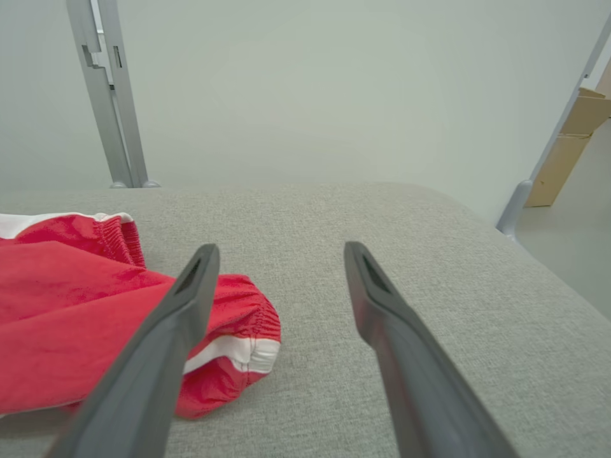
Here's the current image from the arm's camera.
Pixel [182, 422] lies at roughly 16.1cm from the camera.
In the real scene, the cardboard box at [569, 146] and pixel [285, 81] are separated by 117.9cm, point to point.
The depth of the cardboard box at [569, 146] is 123.0cm.
Along the camera's viewing axis, pixel [414, 155] is 76.0cm out.
The camera is separated from pixel [341, 195] by 41.4cm.
Comparing pixel [285, 81] with pixel [267, 250], the nearer to the camera is pixel [267, 250].
